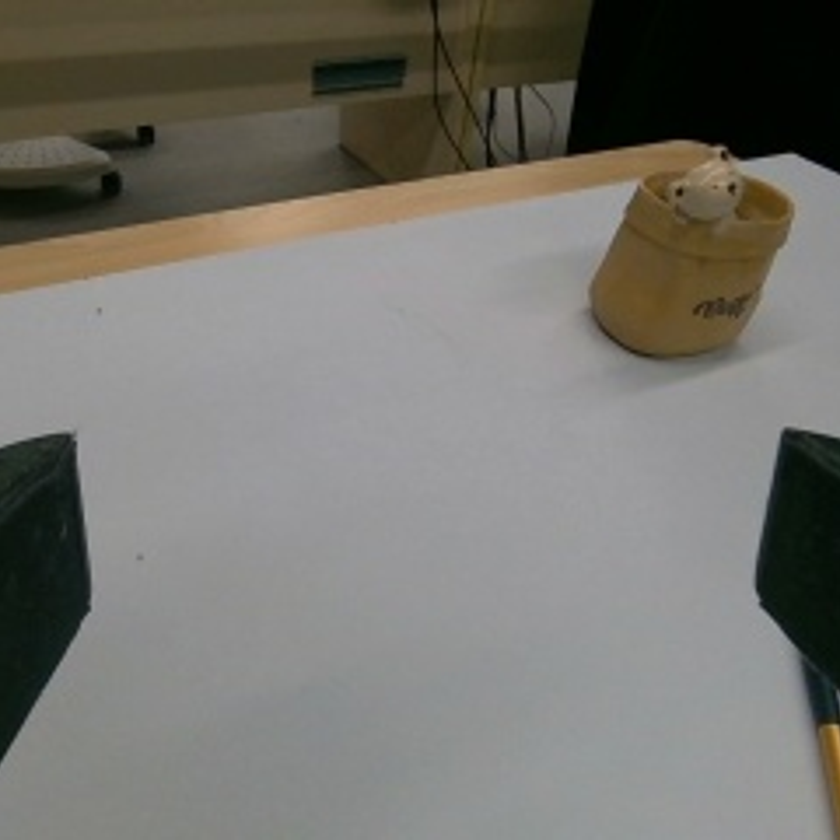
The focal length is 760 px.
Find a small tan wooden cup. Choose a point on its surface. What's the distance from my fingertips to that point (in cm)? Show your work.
Where the fingertips would meet: pixel (408, 470), depth ≈ 11.4 cm
Small tan wooden cup: pixel (680, 274), depth ≈ 37.1 cm
Forward = object depth - fingertip depth = 37.1 - 11.4 = 25.7 cm
Right of the fingertips ≈ 15.5 cm
Down from the fingertips ≈ -7.9 cm
Straight-line distance = sqrt(forward^2 + right^2 + down^2) = sqrt(25.7^2 + 15.5^2 + (-7.9)^2) = 31.0 cm
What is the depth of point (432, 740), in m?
0.235
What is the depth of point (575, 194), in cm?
56.1
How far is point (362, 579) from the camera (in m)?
0.281
